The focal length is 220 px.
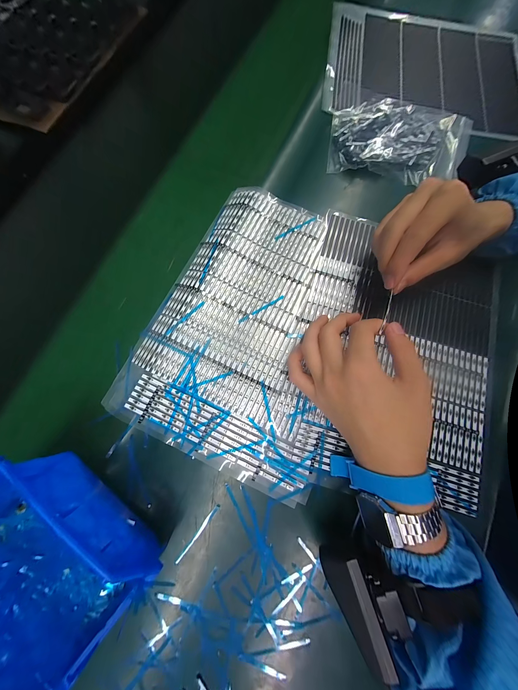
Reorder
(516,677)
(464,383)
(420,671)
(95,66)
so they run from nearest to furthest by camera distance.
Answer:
(516,677) → (420,671) → (464,383) → (95,66)

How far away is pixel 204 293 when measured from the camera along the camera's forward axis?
0.832 ft

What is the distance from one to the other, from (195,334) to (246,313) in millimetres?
61

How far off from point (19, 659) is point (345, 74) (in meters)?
0.71

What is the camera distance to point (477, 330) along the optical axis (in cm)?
26.5

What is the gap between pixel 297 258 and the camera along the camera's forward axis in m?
0.27

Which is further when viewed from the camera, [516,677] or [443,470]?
[443,470]

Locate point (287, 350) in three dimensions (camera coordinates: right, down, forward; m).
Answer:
(0.031, 0.006, 0.249)

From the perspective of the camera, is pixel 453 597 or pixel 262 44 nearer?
pixel 453 597

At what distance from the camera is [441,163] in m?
0.31

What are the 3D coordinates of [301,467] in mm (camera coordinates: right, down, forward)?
(42, 122, 223)

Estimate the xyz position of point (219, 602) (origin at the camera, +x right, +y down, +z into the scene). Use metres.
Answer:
(-0.035, 0.230, 0.200)

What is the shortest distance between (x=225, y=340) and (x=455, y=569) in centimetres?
25.3

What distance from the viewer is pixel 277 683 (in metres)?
0.19

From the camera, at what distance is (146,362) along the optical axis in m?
0.24

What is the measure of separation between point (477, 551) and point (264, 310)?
26.5 cm

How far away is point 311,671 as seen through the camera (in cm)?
19.7

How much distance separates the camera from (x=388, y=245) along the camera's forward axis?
216mm

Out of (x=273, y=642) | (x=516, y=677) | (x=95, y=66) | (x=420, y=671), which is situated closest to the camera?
(x=516, y=677)

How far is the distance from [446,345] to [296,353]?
0.18 metres

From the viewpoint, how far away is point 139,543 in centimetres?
18.3

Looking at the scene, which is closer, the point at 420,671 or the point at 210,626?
the point at 420,671

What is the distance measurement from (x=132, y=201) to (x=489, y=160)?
551mm
